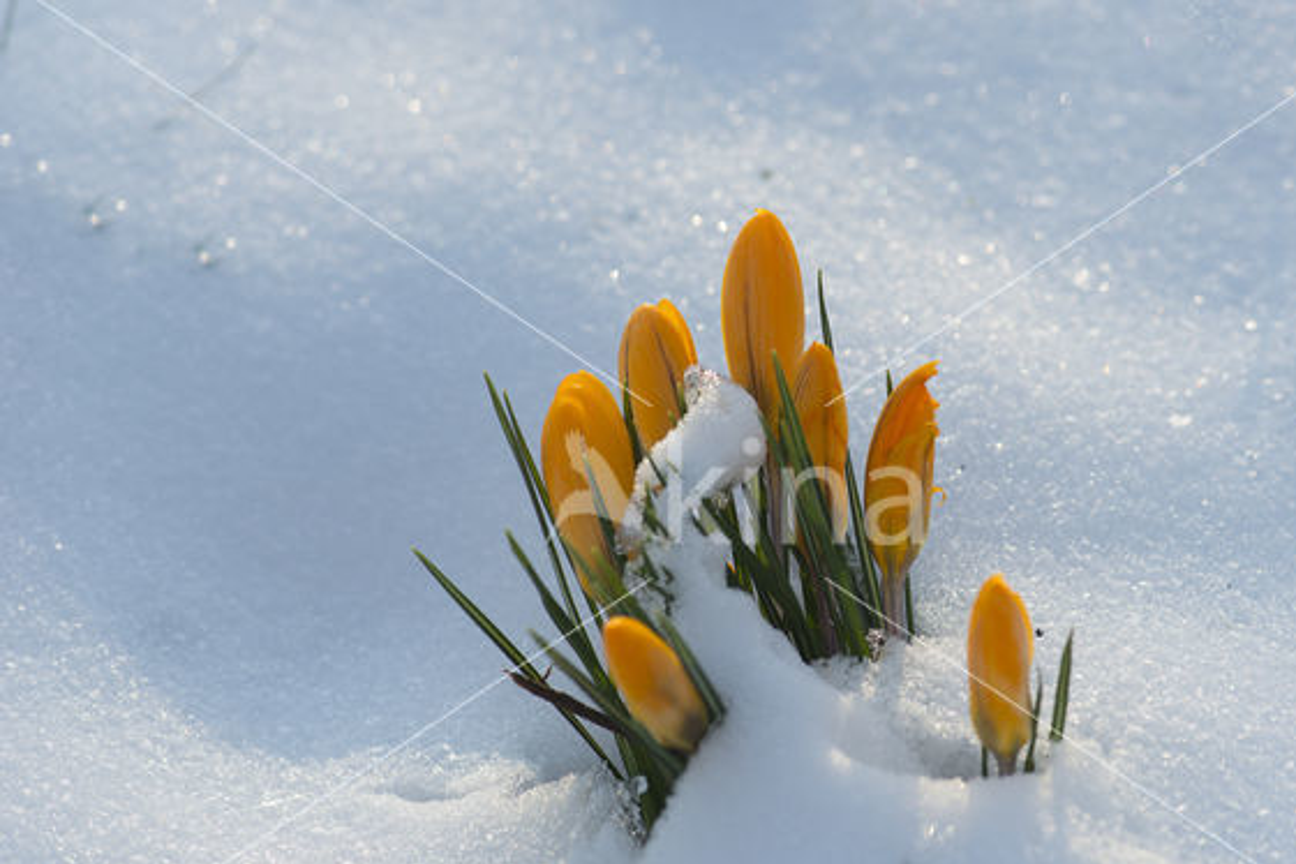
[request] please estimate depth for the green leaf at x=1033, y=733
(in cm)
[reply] About 38.5 centimetres.
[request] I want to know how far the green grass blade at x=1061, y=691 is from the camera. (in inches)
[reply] About 15.2 inches.
